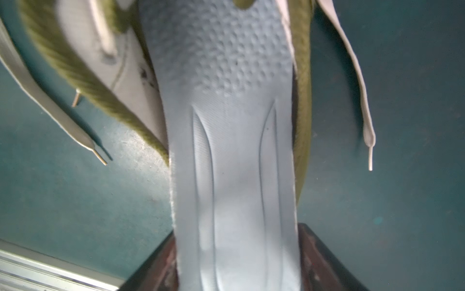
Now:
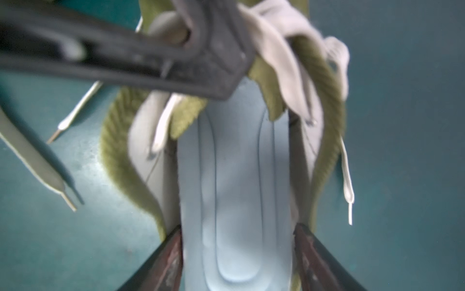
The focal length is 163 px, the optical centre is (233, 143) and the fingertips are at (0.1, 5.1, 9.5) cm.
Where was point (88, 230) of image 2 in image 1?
[119, 181]
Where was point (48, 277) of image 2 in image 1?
[99, 219]
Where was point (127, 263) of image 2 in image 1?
[154, 210]
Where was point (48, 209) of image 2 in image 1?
[87, 164]
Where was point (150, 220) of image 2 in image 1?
[166, 172]
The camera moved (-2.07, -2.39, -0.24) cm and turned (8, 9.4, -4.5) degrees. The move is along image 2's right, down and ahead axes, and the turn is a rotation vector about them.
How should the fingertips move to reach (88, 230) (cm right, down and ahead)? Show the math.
In image 1: (119, 181)
Lens distortion: small, but non-square pixels can throw off triangulation
Depth ≈ 15.1 cm
Right of the camera ≈ -13.6 cm
Down from the camera ≈ 7.5 cm
From the fingertips = (right, down, depth) - fingertips = (-13.6, 7.5, 15.1) - (0.1, 5.1, 9.5) = (-13.7, 2.4, 5.6) cm
Would closing now pinch that exact spot? no
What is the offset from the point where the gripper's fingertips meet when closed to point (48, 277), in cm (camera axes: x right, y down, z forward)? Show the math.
In image 1: (99, 219)
Lens distortion: small, but non-square pixels can throw off triangulation
Depth ≈ 15.5 cm
Right of the camera ≈ -17.7 cm
Down from the camera ≈ 11.8 cm
From the fingertips = (right, down, depth) - fingertips = (-17.7, 11.8, 15.5) - (0.1, 5.1, 9.5) = (-17.8, 6.7, 6.0) cm
Would closing now pinch that exact spot? no
